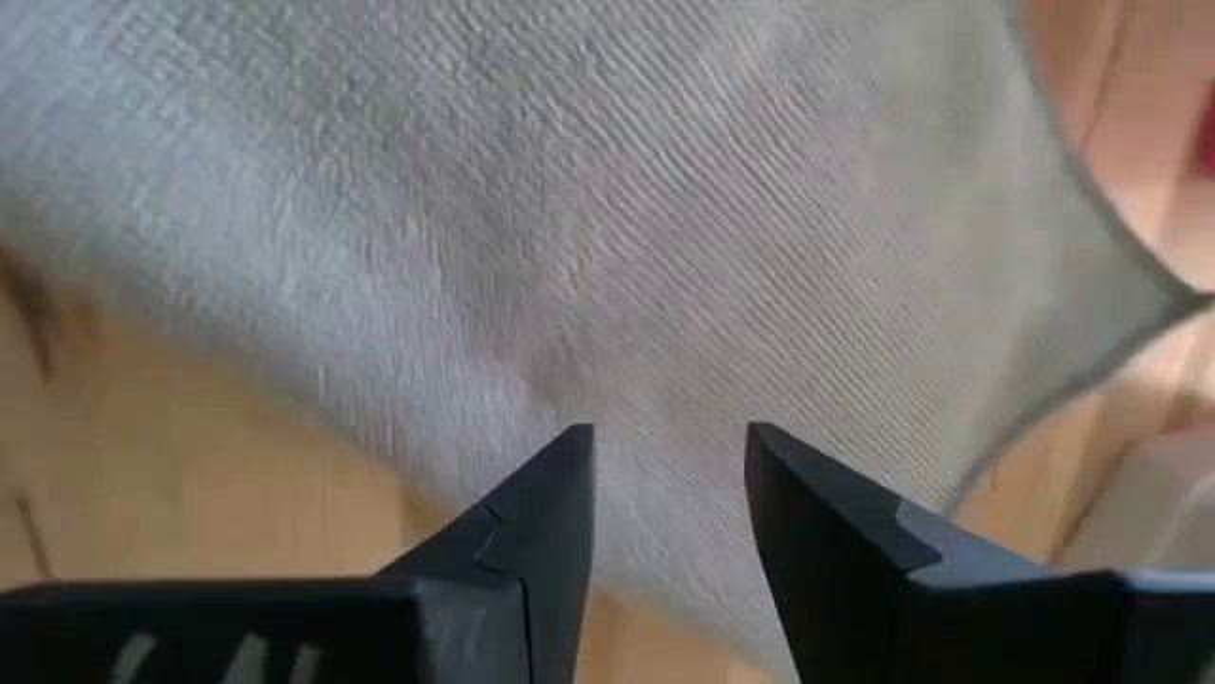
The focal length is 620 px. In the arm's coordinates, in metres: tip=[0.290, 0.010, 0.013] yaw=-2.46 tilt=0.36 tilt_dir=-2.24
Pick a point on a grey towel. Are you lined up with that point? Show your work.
Grey towel: pixel (669, 219)
Going straight down, the gripper lands at: (621, 395)
Offset right in the picture ≈ 0.010 m
Offset up in the picture ≈ 0.038 m
Picture right, in the arm's axes = (cos(yaw), sin(yaw)) = (cos(-2.46), sin(-2.46)) = (-0.777, -0.630)
Picture up, in the arm's axes = (-sin(yaw), cos(yaw)) = (0.630, -0.777)
Move = offset right × picture right + offset up × picture up = 0.010 × (-0.777, -0.630) + 0.038 × (0.630, -0.777) = (0.016, -0.036) m
Goal = tip + move = (0.290, 0.010) + (0.016, -0.036) = (0.306, -0.026) m
Length of the move = √(0.016² + (-0.036)²) = 0.039 m
Lined up (within 0.02 m)? 0.039 ≥ 0.02, so no
